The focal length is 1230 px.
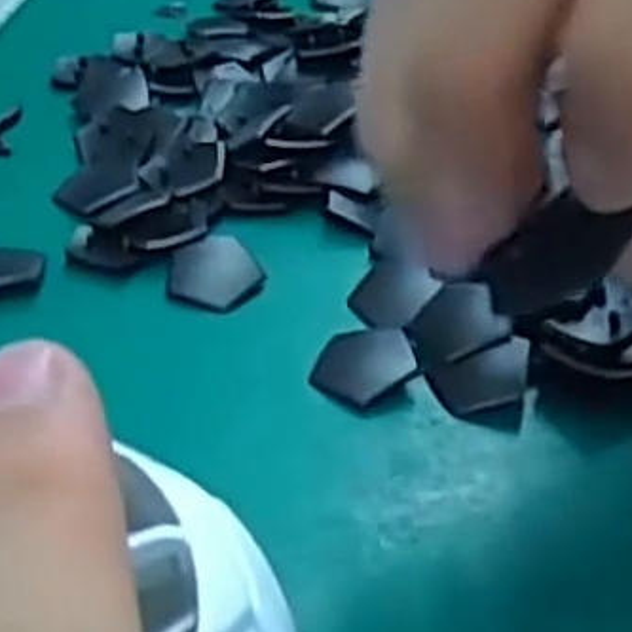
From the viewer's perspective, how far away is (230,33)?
1.082 ft

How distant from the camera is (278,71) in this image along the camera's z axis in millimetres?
309

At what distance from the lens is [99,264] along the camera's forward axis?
0.813 ft

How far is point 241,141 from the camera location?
0.272 meters

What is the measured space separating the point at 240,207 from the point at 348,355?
0.170ft

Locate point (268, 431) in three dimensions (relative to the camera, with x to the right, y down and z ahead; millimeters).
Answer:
(-9, 21, 219)

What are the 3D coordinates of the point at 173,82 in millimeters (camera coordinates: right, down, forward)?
(-35, -58, 307)

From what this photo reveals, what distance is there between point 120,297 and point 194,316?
0.016 m

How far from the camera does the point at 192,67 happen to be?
1.019 ft

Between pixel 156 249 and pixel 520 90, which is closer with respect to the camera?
pixel 520 90

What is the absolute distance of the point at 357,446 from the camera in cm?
21.3

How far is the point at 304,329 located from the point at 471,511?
0.178ft

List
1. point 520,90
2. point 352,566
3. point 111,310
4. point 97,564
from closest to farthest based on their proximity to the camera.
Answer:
1. point 97,564
2. point 520,90
3. point 352,566
4. point 111,310

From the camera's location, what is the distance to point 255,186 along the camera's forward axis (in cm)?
26.7

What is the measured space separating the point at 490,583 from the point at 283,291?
0.078m

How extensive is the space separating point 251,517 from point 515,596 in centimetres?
4.6

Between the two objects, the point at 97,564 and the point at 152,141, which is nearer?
the point at 97,564

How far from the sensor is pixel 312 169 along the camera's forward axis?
0.268m

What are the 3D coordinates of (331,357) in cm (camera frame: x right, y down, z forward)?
(0.3, 0.8, 23.0)

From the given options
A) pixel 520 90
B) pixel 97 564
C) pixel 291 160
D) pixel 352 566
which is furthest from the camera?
pixel 291 160

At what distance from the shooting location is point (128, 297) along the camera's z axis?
0.243 meters

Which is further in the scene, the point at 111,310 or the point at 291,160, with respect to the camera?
the point at 291,160

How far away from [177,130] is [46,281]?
0.061 metres
